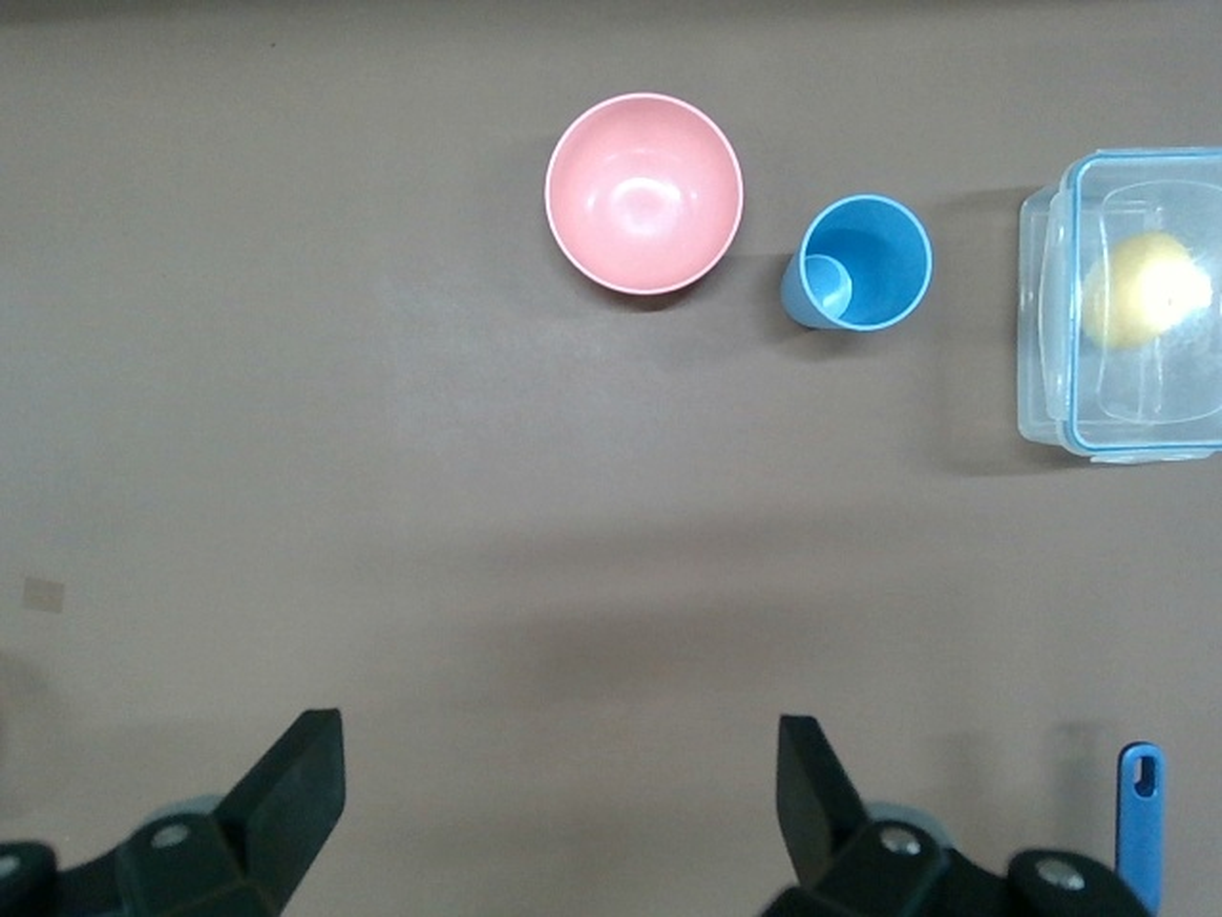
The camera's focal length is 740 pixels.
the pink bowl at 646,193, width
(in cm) 13.7cm
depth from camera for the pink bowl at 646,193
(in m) 0.543m
